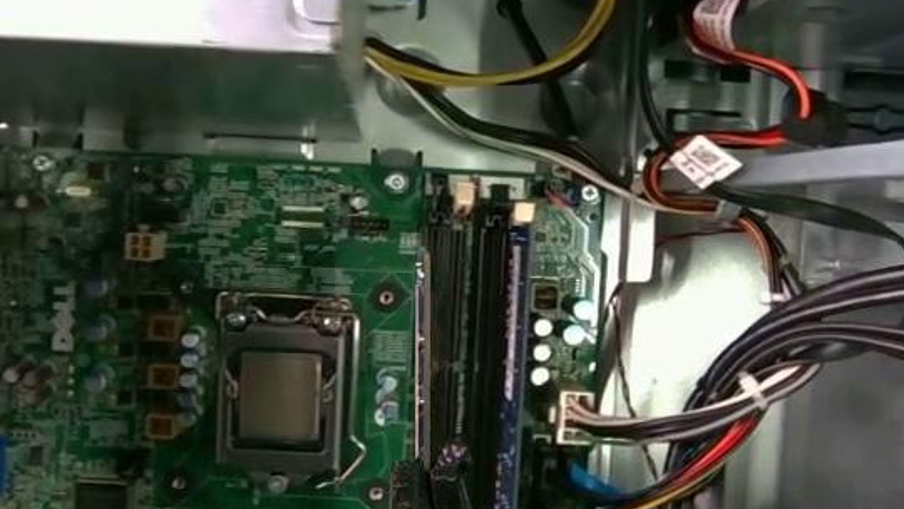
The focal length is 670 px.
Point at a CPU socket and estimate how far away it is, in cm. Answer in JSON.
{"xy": [290, 345], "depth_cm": 24.6}
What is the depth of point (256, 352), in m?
0.246
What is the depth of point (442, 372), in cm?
24.7
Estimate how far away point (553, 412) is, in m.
0.232
